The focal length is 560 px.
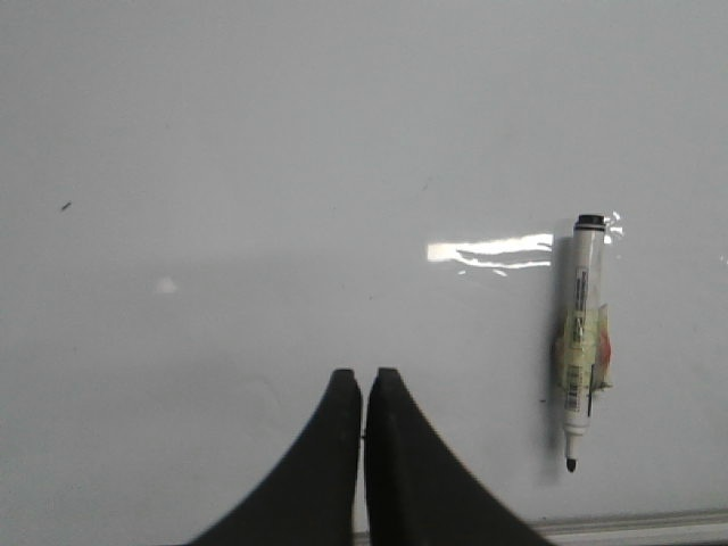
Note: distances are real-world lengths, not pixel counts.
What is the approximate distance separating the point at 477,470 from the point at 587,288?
12.1 cm

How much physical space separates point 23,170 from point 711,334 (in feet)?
1.335

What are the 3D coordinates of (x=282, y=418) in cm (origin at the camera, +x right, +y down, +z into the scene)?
(-4.7, 9.7, 32.5)

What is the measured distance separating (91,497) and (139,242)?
0.494ft

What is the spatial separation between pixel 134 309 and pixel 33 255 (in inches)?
2.70

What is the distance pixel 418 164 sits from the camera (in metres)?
0.324

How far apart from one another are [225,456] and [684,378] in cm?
26.3

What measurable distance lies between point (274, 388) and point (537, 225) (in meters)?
0.177

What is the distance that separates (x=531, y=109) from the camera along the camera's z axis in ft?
1.055

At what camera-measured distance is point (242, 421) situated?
32.6 cm

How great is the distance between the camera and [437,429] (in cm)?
32.1

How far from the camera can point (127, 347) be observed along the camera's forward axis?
32.9cm

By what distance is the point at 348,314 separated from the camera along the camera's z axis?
0.324 m

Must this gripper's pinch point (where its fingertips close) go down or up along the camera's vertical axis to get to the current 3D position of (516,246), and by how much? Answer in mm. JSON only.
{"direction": "up", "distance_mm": 35}

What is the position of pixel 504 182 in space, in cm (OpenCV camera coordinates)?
(8.0, -3.9, 32.1)

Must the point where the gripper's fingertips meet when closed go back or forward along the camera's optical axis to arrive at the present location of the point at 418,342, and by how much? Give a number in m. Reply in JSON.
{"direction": "forward", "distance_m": 0.206}

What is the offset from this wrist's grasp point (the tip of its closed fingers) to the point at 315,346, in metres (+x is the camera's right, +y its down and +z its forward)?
(-0.028, 0.023, 0.208)

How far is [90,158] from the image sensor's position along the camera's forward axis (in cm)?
33.3

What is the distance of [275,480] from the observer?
0.075 meters

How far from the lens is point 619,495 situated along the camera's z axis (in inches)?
12.50

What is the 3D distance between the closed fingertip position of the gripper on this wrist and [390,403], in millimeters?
21

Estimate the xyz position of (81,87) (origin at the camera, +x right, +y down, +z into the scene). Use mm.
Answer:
(-168, -97, 336)
